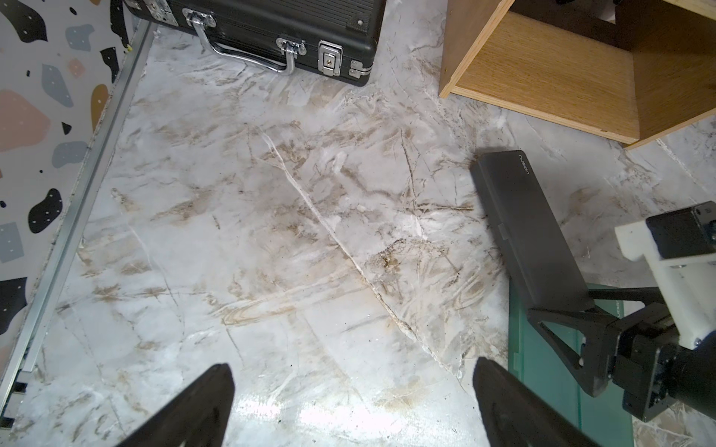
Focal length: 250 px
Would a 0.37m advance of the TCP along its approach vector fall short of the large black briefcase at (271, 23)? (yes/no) no
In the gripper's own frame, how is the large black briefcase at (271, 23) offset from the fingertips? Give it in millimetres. left by 88, up by 154 and forward by 273
